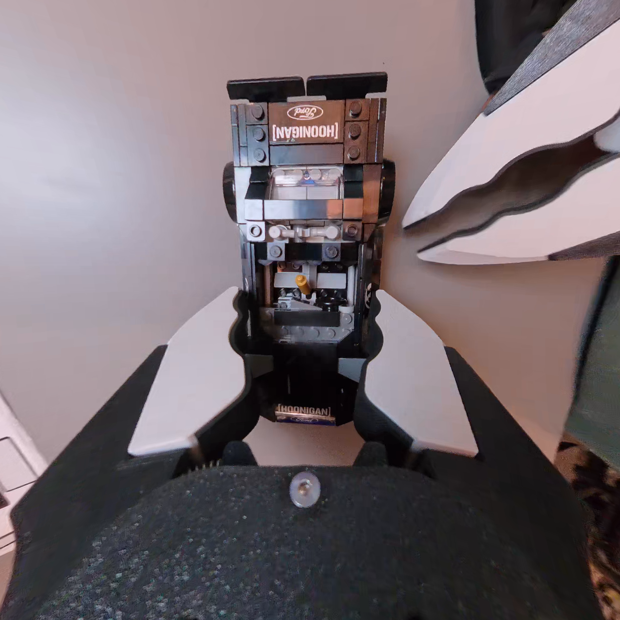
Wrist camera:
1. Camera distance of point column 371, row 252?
0.121m
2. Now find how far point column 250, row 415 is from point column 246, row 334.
0.061m
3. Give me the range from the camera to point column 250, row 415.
0.075m
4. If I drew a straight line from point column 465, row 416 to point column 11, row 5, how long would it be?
0.218m
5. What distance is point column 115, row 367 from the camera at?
0.145m
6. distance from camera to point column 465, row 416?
0.068m
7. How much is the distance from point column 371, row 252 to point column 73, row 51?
0.153m
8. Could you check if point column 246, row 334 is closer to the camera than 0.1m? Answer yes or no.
no
